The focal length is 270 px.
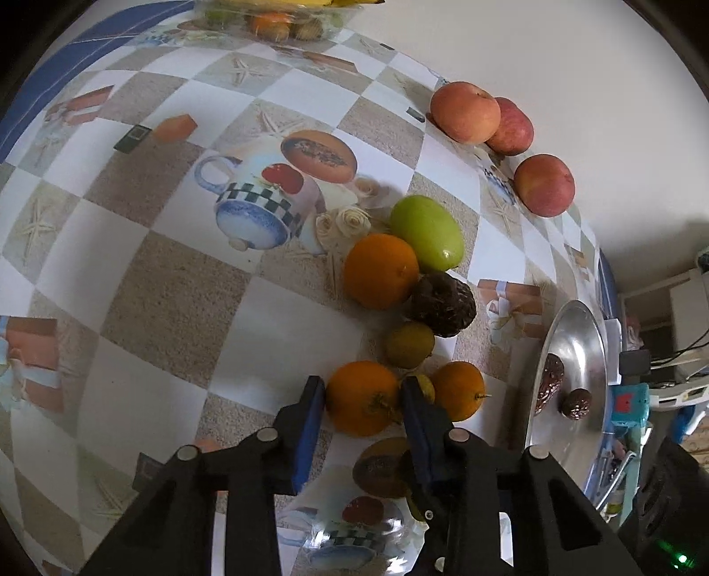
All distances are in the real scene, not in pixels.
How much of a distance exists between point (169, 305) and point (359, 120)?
0.18 m

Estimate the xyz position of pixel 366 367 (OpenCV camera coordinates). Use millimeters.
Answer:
(3, 25, 117)

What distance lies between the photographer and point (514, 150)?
9.63 inches

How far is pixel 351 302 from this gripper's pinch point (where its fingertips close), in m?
0.04

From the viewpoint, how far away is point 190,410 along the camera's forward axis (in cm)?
10.2

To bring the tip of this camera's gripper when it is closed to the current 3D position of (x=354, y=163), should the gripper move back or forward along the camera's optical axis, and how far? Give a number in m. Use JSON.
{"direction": "forward", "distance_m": 0.033}

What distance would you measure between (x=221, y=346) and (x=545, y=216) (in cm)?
33.9

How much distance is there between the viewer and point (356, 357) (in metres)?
0.14

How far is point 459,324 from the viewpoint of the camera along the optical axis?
13.9 centimetres

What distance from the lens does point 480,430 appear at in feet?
0.56

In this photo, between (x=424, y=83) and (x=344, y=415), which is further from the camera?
(x=424, y=83)

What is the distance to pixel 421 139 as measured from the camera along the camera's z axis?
0.19 meters

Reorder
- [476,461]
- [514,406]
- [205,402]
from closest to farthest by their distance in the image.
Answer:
1. [476,461]
2. [205,402]
3. [514,406]

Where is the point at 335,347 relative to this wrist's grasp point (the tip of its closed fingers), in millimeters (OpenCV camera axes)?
(-12, -16, 8)

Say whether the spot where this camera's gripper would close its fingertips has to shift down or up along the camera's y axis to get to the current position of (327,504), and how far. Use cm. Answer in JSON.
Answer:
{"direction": "down", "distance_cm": 6.8}

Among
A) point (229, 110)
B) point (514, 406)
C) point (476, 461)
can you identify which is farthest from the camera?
point (514, 406)

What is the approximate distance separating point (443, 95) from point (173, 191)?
9.39 inches

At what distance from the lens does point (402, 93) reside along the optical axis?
21.4 cm

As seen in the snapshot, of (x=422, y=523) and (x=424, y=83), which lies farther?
(x=424, y=83)

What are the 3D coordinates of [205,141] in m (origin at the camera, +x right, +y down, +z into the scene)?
(-0.095, -0.105, 0.125)

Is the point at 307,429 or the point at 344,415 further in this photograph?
the point at 344,415

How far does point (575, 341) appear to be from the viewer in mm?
241

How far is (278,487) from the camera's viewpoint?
0.210 ft

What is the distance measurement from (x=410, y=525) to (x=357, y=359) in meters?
0.12

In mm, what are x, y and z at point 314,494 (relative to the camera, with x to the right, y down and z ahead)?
(-23, 95, 117)

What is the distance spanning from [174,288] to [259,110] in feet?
0.44

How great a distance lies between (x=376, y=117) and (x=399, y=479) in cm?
26.0
